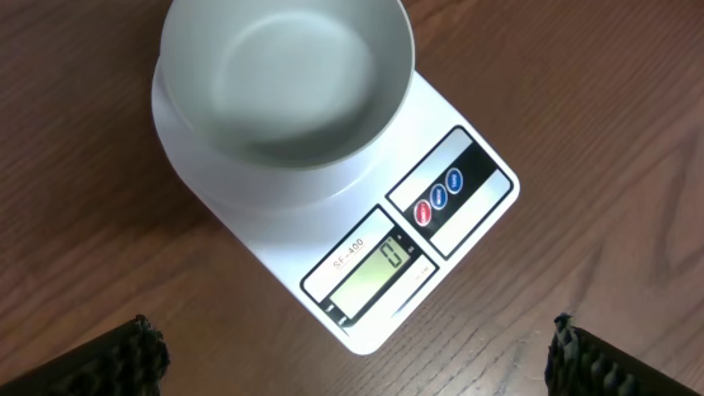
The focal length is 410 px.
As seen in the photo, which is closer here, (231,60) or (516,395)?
(231,60)

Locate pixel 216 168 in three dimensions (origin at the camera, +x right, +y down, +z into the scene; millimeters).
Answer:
(-75, -16, 228)

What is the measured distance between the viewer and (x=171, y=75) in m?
0.19

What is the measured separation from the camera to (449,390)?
0.25 metres

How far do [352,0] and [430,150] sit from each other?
9.8 cm

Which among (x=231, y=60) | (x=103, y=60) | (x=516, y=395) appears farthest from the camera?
(x=103, y=60)

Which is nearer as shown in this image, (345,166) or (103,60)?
(345,166)

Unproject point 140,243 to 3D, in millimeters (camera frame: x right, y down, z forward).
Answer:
(-133, 28, 259)

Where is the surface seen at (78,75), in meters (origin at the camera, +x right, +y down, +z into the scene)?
(-0.181, -0.081, 0.274)

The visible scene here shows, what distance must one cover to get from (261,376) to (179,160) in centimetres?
13.7

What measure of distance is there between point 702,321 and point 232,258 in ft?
1.03

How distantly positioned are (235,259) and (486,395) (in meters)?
0.18

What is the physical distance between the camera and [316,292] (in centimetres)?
24.0

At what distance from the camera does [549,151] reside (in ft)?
0.93

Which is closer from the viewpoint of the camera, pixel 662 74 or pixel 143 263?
pixel 143 263

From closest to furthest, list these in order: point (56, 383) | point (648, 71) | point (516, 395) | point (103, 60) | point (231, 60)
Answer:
point (56, 383)
point (231, 60)
point (516, 395)
point (103, 60)
point (648, 71)

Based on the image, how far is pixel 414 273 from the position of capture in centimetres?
24.9

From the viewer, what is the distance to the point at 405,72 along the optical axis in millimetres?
203

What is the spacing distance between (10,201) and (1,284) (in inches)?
2.02

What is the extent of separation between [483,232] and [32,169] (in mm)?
289

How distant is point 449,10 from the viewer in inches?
11.70

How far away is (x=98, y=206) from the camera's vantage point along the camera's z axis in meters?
0.26

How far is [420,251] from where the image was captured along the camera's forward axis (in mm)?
252
